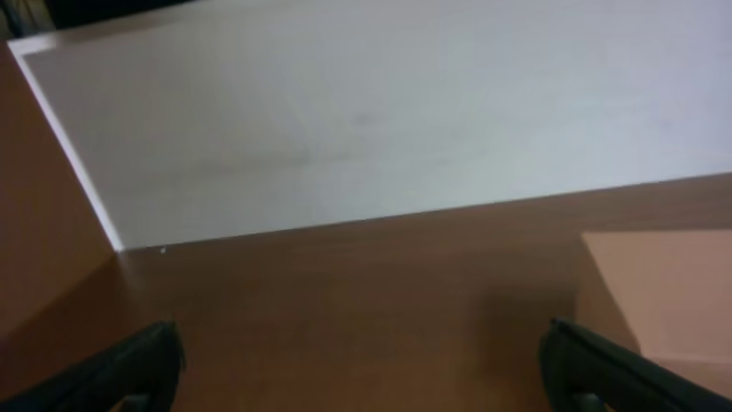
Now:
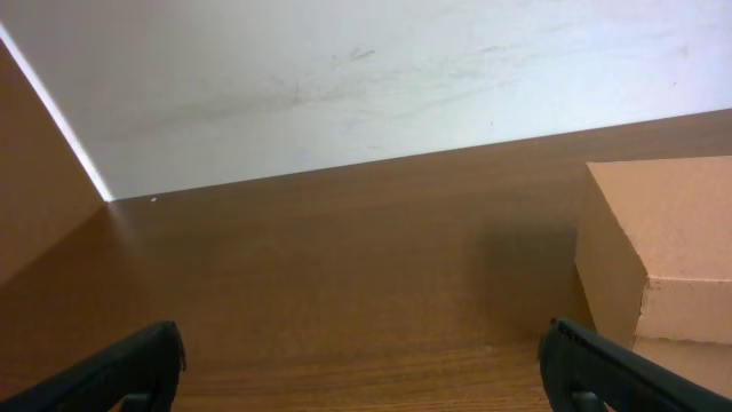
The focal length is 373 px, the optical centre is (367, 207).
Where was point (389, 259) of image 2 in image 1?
[392, 319]
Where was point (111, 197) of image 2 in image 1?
[121, 246]
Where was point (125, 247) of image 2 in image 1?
[132, 299]
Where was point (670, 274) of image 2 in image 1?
[662, 352]
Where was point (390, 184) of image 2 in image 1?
[394, 242]
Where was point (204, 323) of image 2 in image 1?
[207, 382]
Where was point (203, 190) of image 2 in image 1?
[211, 242]
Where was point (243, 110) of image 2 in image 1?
[254, 167]
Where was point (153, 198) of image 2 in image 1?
[162, 249]
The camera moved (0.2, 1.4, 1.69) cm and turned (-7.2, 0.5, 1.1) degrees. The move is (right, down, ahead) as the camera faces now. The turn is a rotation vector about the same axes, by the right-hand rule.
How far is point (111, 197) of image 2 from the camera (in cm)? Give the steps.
Match in image 1: (121, 246)
Lens distortion: small
With the camera's turn undone = (121, 246) rotated by (7.2, -0.5, -1.1) degrees = (118, 204)
Disparity in x = 118 - 111 = 7 px, too small to triangulate
Estimated depth ≈ 68.3 cm
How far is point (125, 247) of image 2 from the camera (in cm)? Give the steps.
Match in image 1: (132, 299)
Lens distortion: small
With the camera's turn undone = (132, 299) rotated by (7.2, -0.5, -1.1) degrees = (134, 255)
Disparity in x = 134 - 125 = 9 px, too small to triangulate
Estimated depth ≈ 51.7 cm
